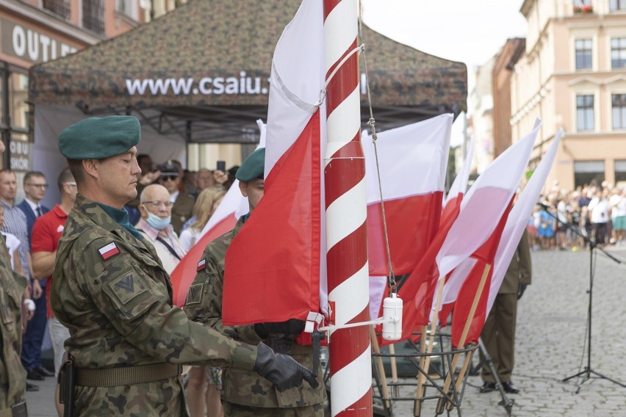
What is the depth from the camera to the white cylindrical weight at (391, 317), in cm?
313.7
